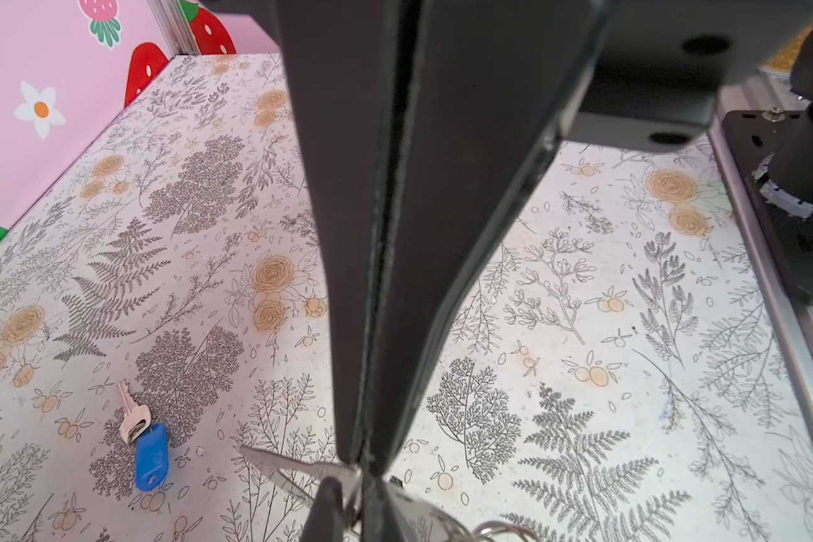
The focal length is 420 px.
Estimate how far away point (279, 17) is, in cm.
6.3
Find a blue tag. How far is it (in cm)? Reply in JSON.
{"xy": [151, 445], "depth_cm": 29.7}
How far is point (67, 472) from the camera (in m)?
0.302
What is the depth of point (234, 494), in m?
0.274
